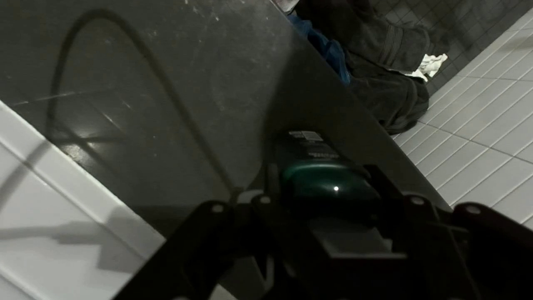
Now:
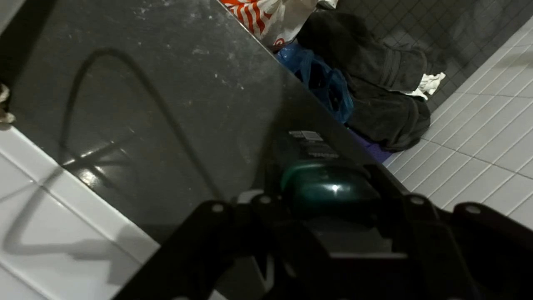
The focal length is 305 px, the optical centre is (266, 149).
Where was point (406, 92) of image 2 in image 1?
[406, 73]
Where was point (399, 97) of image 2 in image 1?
[398, 77]
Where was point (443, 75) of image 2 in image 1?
[445, 56]
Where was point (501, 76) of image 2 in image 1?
[505, 59]
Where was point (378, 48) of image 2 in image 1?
[380, 23]
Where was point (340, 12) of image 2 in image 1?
out of view
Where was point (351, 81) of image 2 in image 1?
[349, 58]
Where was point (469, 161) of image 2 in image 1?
[466, 145]
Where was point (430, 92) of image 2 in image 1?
[431, 74]
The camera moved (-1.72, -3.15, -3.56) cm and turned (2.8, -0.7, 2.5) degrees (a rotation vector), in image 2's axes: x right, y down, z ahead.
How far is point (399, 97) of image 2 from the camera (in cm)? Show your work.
Same point in image 1: (398, 77)
Lens distortion: small
Corrected for the turn = (398, 77) rotated by (-2.8, 0.7, -2.5) degrees = (398, 87)
Disparity in y = 87 - 97 = -10 px
Pixels from centre = 87 - 149 = -62 px
Depth = (focal length × move down - pixels from centre × move ahead) / disparity = (305 × (-3.15) - (-62) × (-3.56)) / (-10) = (-960.75 - 220.72) / (-10) = -1181.47 / (-10) = 118.1 cm
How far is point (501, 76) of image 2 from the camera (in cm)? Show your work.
Same point in image 1: (505, 59)
Lens distortion: small
Corrected for the turn = (505, 59) rotated by (-2.8, 0.7, -2.5) degrees = (504, 64)
Disparity in y = 64 - 76 = -12 px
Pixels from centre = 64 - 149 = -85 px
Depth = (focal length × move down - pixels from centre × move ahead) / disparity = (305 × (-3.15) - (-85) × (-3.56)) / (-12) = (-960.75 - 302.6) / (-12) = -1263.35 / (-12) = 105.3 cm
